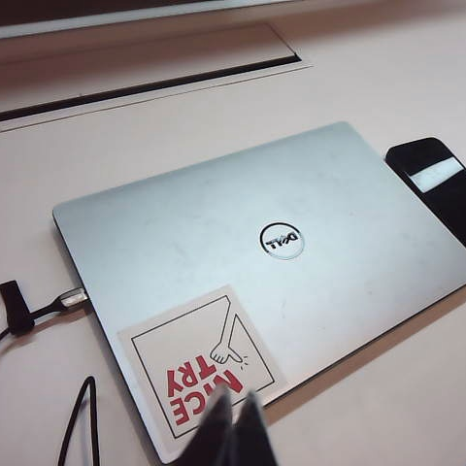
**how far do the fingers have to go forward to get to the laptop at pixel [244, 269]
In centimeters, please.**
About 24.2 centimeters

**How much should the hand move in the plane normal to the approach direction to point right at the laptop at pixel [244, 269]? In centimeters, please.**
Left: 2.2 centimeters and down: 12.4 centimeters

